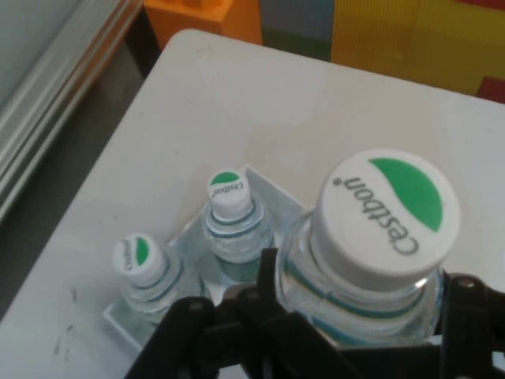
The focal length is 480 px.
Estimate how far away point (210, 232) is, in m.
0.395
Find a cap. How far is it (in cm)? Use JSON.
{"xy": [139, 260], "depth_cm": 34.0}
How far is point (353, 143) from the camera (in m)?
0.584
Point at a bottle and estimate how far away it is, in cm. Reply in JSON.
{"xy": [237, 220], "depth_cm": 37.5}
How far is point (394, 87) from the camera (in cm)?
61.6
